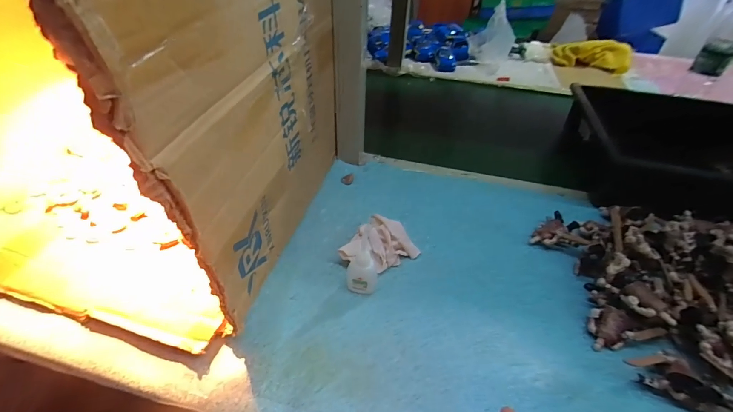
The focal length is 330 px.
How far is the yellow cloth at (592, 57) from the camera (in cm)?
92.6
